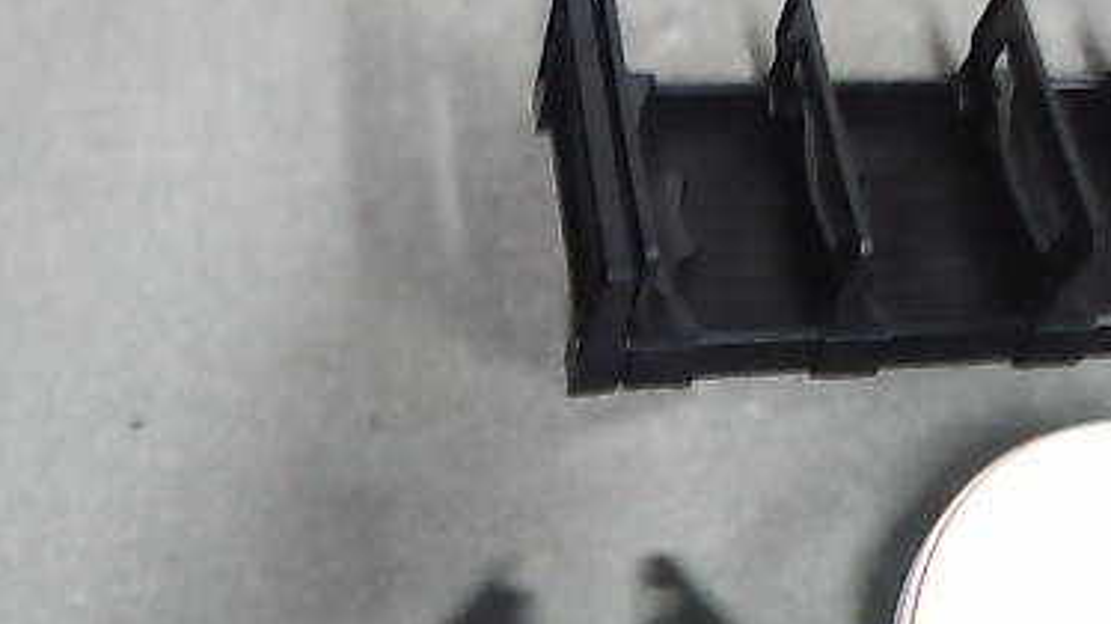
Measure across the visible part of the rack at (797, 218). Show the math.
True size ≈ 12.1 cm
Edge pixels: (1024, 4), (1024, 361)
Size in the image = 361 − 4 = 357 px
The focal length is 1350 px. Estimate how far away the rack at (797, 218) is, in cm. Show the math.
Depth = focal length × true size / size in the image = 1350 × 12.1 / 357 = 45.8 cm
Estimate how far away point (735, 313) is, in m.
0.461
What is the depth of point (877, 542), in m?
0.436
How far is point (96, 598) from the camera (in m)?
0.393
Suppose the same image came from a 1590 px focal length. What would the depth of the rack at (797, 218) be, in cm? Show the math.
Depth = focal length × true size / size in the image = 1590 × 12.1 / 357 = 53.9 cm
